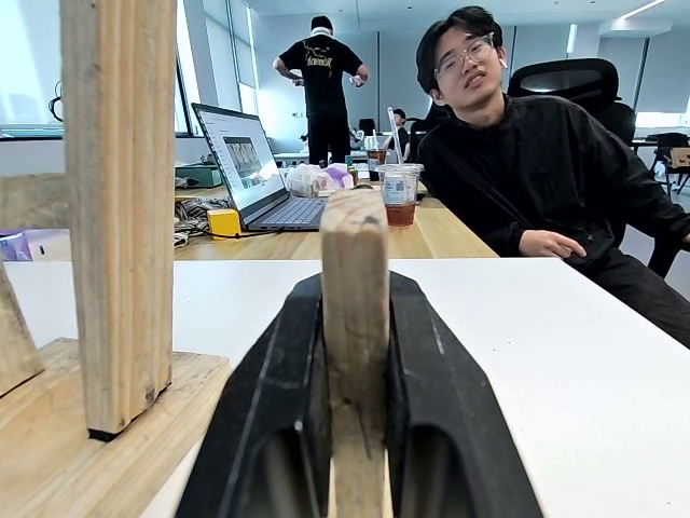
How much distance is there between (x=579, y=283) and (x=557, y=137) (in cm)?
64.2

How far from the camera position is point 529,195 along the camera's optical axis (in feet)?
2.695

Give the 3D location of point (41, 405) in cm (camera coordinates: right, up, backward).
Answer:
(-15.8, -6.9, -16.5)

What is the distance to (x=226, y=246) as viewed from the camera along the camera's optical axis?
0.513m

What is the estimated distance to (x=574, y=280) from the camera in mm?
336

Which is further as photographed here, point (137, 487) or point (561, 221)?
point (561, 221)

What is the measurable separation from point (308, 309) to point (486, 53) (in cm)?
92.7

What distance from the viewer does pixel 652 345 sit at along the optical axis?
0.236 m

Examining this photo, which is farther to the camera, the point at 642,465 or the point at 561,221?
the point at 561,221

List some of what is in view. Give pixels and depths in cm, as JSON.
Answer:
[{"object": "wooden bar", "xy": [355, 269], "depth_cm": 6.0}]

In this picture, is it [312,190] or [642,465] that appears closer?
[642,465]

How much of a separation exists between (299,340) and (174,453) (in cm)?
12.3

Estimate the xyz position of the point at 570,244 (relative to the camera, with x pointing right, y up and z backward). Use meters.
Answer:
(0.509, 0.056, -0.766)

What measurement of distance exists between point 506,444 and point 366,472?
0.121 ft

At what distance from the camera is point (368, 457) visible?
75 millimetres

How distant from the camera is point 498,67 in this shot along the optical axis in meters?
0.790

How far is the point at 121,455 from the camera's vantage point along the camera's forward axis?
141 mm

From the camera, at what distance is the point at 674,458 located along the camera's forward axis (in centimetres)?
15.7
